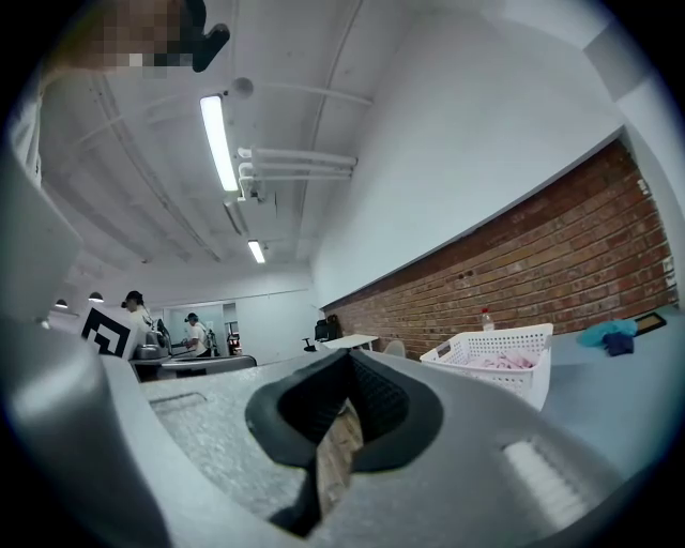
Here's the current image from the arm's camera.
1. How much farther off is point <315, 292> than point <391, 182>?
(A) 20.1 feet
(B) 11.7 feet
B
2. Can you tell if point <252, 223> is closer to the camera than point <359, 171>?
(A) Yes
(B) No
B
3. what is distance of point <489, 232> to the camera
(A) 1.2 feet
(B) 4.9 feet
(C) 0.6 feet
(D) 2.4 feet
D
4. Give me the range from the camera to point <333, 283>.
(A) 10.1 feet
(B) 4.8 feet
A
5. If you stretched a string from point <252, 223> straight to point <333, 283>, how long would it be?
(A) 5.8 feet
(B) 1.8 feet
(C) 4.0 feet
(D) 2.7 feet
A
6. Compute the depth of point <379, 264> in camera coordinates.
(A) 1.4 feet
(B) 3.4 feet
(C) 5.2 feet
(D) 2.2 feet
C
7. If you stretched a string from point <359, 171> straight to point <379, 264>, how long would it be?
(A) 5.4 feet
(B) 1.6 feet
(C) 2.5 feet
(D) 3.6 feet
D
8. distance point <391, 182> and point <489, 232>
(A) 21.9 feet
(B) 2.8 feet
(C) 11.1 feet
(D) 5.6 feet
B
